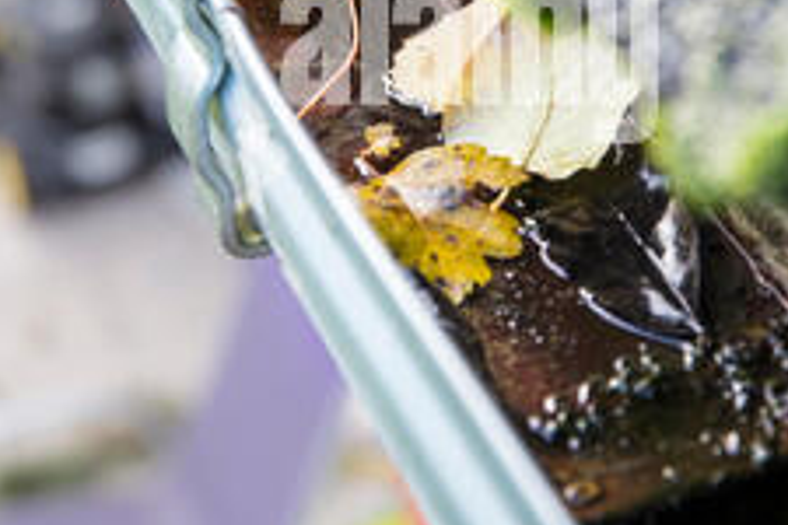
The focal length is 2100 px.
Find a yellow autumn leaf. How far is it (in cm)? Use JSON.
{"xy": [520, 85], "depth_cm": 49.6}
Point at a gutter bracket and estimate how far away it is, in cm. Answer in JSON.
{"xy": [204, 71], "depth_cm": 46.2}
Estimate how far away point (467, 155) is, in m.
0.493
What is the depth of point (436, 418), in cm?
41.4
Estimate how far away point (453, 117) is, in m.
0.500
